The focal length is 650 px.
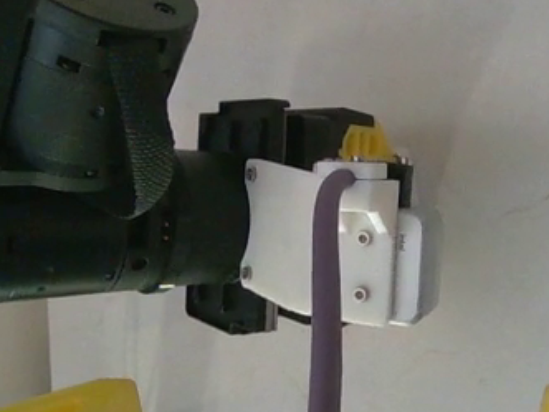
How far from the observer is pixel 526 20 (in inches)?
11.16

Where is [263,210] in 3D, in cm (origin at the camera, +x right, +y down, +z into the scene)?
(-0.4, 0.2, 25.8)

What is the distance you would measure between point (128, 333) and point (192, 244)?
1.330 feet

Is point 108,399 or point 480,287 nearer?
point 108,399

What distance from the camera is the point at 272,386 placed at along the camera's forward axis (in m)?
0.450

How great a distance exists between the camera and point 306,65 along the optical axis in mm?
407

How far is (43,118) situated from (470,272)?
0.214m

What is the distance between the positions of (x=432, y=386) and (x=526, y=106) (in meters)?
0.152

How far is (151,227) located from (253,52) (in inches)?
9.56

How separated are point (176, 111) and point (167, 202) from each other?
310mm

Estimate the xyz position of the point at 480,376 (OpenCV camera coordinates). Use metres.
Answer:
(0.101, 0.083, 0.313)

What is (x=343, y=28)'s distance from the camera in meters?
0.379

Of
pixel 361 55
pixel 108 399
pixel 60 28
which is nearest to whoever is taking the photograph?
pixel 108 399

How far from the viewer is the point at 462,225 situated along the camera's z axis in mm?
318

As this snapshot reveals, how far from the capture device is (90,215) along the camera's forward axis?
225mm

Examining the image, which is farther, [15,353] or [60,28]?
[15,353]

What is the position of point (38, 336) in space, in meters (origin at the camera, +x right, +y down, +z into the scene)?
(-0.294, 0.163, 0.847)

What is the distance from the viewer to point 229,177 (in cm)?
26.3

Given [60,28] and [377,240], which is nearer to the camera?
[60,28]

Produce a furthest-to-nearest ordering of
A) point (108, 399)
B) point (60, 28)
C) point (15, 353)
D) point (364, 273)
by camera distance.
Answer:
point (15, 353) > point (364, 273) > point (60, 28) > point (108, 399)

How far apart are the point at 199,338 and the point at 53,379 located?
350mm

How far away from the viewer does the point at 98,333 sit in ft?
2.246

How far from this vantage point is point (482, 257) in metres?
0.310
